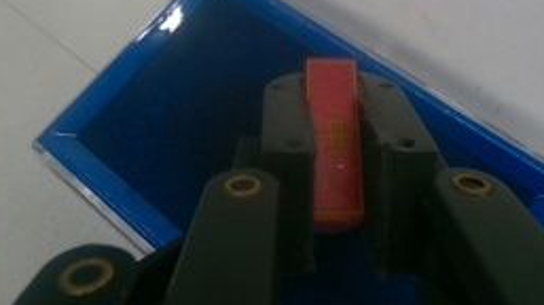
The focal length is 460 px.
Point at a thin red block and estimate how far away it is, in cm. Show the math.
Position in the image: (333, 145)
Opposite edges: (330, 59), (340, 230)
Apparent size = sqrt((340 - 330)^2 + (230 - 59)^2) = 171 px
Physical size ≈ 3.6 cm
Distance = focal length * physical size / apparent size = 460 * 3.6 / 171 = 9.7 cm
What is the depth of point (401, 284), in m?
0.119
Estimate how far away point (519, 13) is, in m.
0.164
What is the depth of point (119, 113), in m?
0.141
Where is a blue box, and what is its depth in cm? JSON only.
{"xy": [157, 109], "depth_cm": 14.1}
